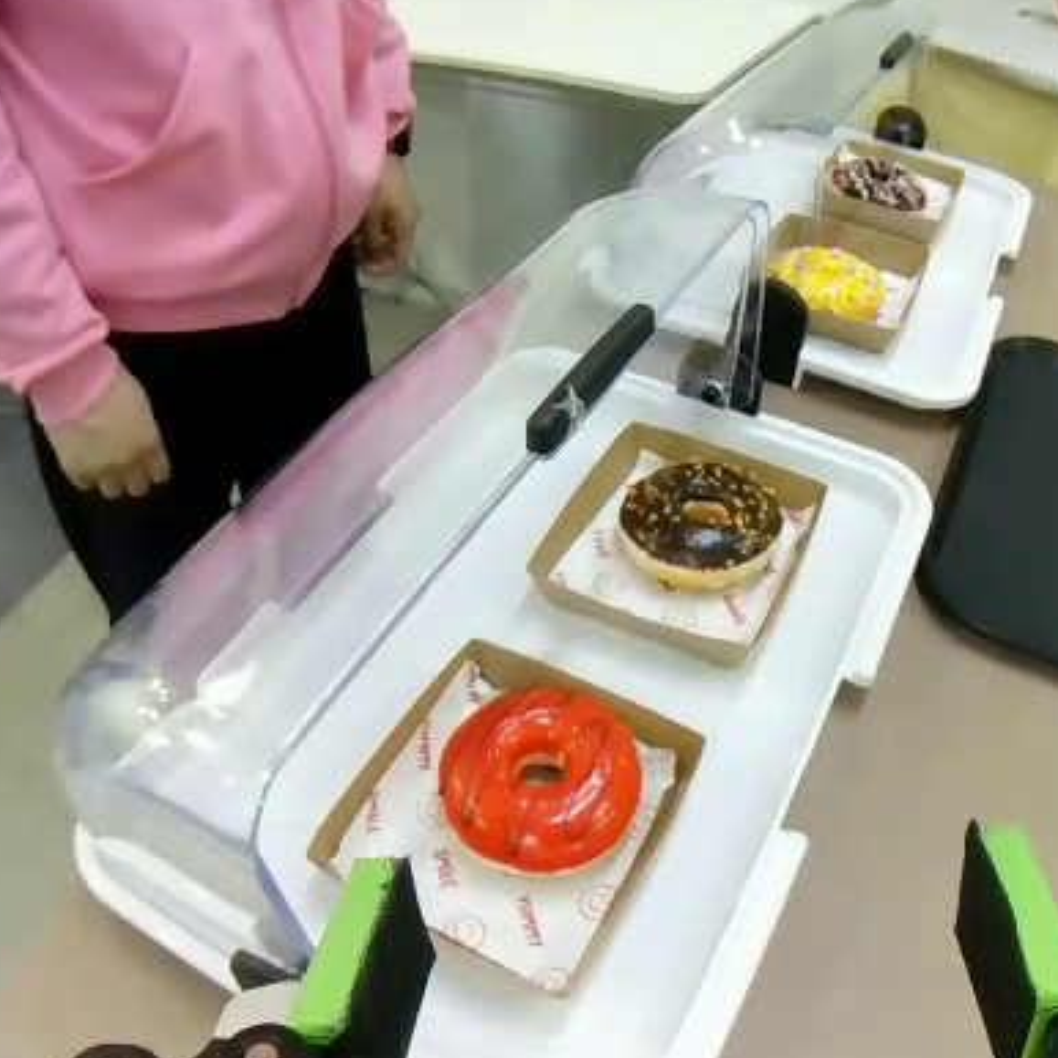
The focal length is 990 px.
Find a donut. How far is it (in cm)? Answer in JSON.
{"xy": [538, 771], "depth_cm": 46.2}
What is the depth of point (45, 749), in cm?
141.0
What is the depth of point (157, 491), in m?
0.852
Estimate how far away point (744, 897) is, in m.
0.414
